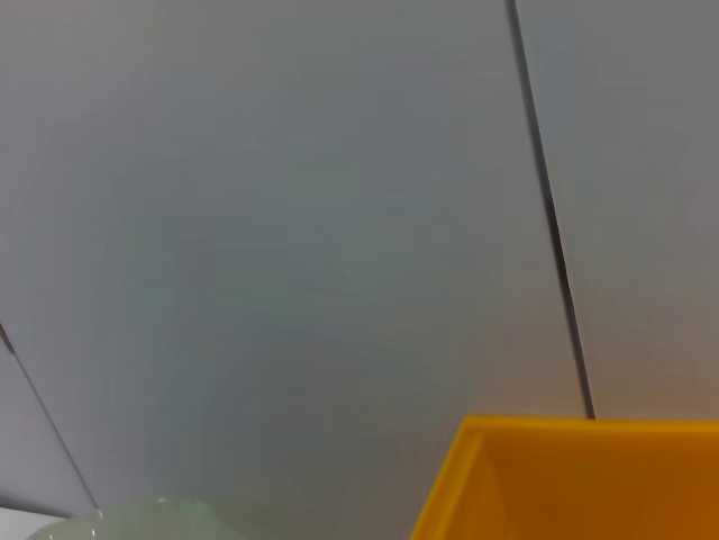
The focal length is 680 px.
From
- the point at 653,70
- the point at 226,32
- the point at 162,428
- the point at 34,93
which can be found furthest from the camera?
the point at 162,428

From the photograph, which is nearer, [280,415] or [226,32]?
[226,32]

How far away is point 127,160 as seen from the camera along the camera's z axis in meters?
0.349

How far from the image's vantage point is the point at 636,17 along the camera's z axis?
0.252 metres

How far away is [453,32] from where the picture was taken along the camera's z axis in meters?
0.275

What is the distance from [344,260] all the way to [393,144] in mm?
67

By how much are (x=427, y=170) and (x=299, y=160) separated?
0.062 meters

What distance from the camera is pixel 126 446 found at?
47.4cm

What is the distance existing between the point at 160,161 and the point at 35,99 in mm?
80

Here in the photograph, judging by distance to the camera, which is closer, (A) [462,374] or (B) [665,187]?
(B) [665,187]

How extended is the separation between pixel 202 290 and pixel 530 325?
174mm

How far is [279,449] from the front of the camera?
408 mm

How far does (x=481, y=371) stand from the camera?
343 millimetres

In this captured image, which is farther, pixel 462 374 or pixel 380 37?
pixel 462 374

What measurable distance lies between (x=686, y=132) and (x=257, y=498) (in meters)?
0.328

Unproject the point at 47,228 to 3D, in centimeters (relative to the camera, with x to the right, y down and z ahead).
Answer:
(-18.8, -2.5, 40.4)

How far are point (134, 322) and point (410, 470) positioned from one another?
0.185m

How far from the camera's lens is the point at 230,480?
44.3 cm

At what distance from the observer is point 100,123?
0.345 metres

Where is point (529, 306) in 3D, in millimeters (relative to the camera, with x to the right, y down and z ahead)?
(76, 16, 318)

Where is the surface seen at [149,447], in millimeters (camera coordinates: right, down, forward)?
(-147, 119, 463)

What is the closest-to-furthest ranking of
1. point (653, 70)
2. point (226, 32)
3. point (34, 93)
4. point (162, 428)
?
point (653, 70) < point (226, 32) < point (34, 93) < point (162, 428)

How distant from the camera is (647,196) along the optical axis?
0.917 ft
